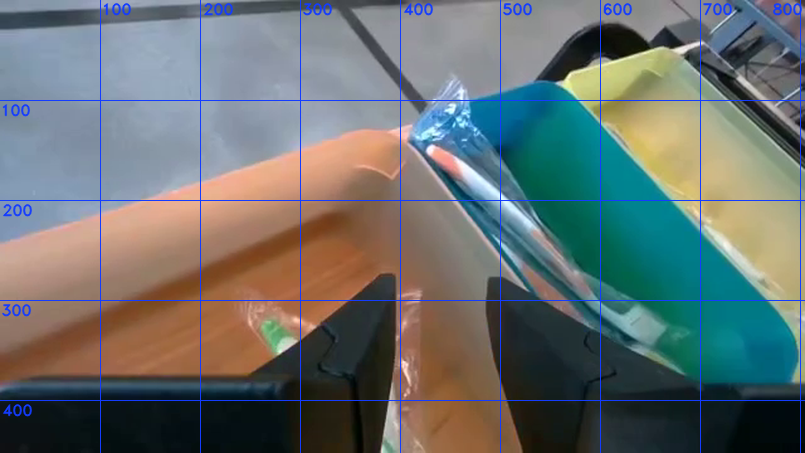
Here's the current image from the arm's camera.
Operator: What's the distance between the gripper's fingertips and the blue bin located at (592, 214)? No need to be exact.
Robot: It's 18 cm.
